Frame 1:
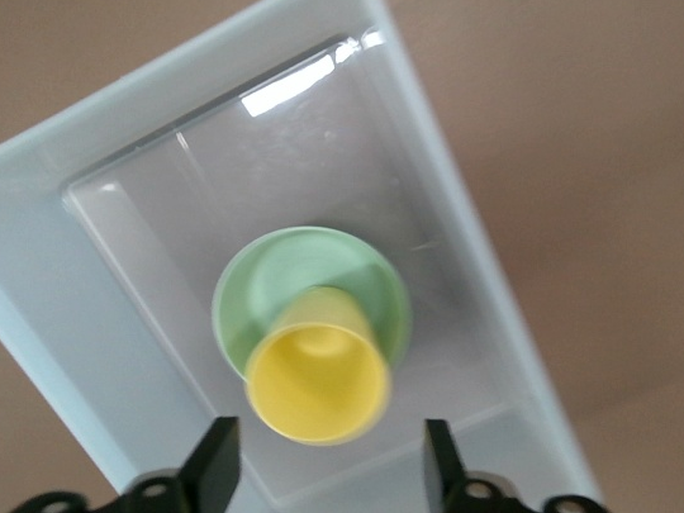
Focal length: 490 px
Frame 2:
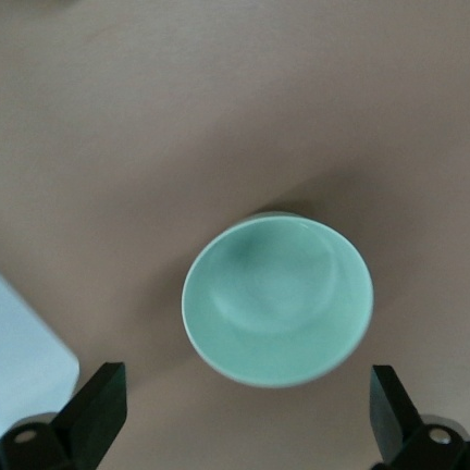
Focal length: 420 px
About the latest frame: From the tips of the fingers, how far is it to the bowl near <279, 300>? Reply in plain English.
Straight-line range from the fingertips to the bowl near <279, 300>: 0.145m.

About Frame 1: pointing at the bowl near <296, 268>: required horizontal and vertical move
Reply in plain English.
To point right at the bowl near <296, 268>, I need to shift 0.037m left and 0.036m up.

